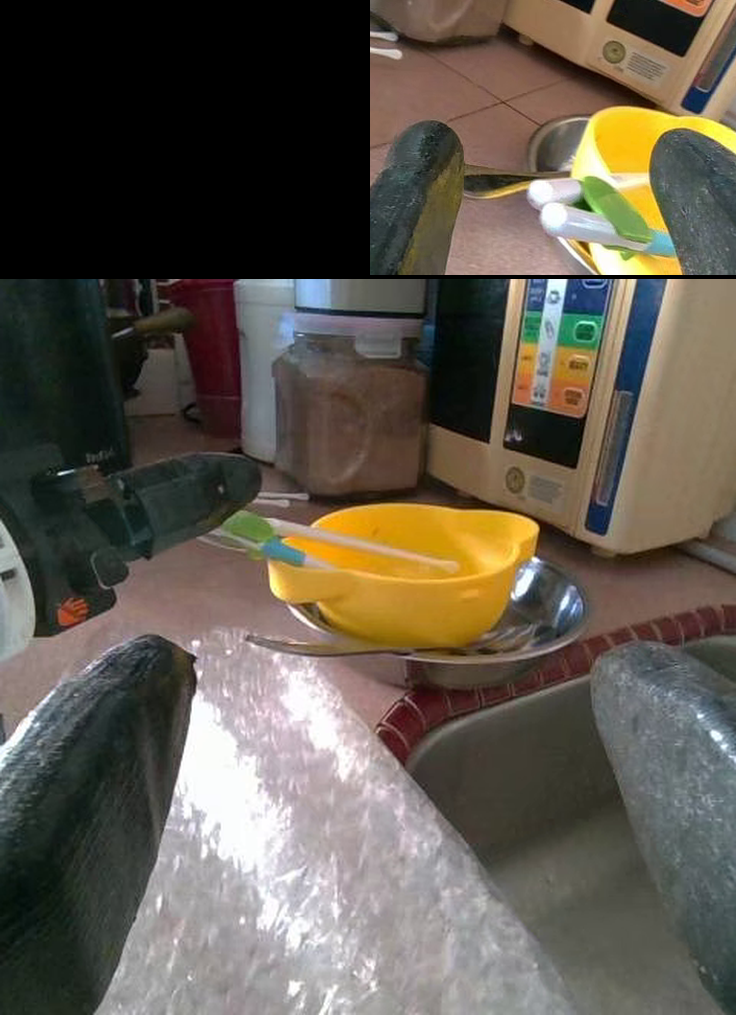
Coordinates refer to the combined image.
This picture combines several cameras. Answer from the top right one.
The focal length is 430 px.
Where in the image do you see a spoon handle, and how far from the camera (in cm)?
[495,182], 15.9 cm

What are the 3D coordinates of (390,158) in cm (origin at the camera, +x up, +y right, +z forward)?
(-0.4, -3.4, 8.5)

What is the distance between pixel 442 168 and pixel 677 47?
0.965 ft

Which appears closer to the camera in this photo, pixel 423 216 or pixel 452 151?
pixel 423 216

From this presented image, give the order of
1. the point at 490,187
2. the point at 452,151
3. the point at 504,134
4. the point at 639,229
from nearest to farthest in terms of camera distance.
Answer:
the point at 452,151 < the point at 639,229 < the point at 490,187 < the point at 504,134

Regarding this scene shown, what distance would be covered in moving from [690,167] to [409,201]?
5.5cm

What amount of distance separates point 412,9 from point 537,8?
0.386 feet

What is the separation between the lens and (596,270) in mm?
159

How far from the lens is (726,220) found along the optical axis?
0.072 metres

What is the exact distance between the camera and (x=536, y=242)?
0.668ft

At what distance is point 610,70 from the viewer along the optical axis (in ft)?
1.212

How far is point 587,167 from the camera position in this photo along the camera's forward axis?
0.570 ft

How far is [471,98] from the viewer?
30.2 centimetres

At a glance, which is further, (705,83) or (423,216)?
(705,83)

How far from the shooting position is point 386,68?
292mm

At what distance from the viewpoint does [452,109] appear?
0.279 m

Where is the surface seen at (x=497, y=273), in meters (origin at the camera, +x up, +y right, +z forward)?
(-0.058, -0.024, 0.180)
